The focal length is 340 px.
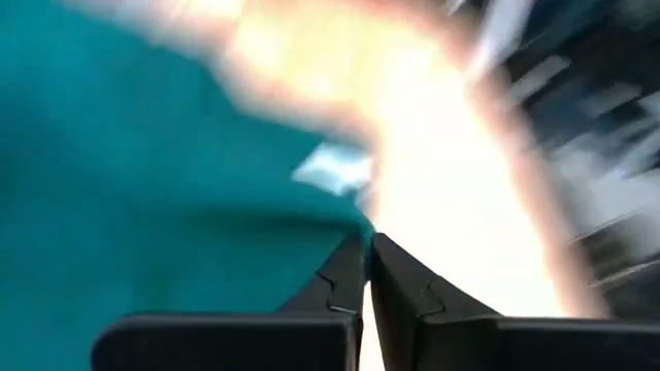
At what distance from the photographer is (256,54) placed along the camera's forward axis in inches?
12.14

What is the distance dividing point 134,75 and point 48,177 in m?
0.09

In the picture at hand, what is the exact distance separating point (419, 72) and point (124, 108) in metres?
0.33

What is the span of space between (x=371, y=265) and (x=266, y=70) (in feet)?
0.85

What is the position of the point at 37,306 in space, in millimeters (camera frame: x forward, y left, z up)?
(148, 133, -53)

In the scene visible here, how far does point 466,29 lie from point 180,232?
0.55 metres

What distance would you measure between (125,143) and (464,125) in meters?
0.34

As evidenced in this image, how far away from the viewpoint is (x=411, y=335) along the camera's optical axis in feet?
0.20

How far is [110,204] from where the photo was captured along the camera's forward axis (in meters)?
0.18

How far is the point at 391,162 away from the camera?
0.30m

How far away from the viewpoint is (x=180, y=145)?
0.721 feet

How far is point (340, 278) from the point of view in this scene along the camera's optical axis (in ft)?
0.23

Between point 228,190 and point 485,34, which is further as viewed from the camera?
point 485,34

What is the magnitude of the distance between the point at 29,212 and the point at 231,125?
127 mm

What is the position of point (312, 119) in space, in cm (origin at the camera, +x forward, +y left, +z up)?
(28.8, 1.7, 6.0)

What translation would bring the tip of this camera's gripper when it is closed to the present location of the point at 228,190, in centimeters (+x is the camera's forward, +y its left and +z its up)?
(10.0, 7.6, 1.8)

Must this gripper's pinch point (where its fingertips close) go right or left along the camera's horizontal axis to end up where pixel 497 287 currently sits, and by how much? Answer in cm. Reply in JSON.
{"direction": "right", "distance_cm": 12.1}

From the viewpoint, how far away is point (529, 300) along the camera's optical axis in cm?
27.0

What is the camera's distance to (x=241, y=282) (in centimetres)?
18.8

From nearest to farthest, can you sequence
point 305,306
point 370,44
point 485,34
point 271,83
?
point 305,306 < point 271,83 < point 370,44 < point 485,34

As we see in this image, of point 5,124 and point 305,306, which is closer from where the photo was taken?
point 305,306

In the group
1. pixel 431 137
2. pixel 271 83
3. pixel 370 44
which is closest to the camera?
pixel 271 83

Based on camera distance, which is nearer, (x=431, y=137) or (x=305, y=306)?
(x=305, y=306)

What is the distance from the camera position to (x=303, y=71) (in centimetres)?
32.3

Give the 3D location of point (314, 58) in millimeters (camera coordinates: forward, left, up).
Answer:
(343, 20, 134)

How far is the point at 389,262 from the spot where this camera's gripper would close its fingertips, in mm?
28

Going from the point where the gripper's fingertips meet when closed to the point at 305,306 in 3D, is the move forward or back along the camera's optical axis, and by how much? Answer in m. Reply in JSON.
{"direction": "back", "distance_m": 0.049}
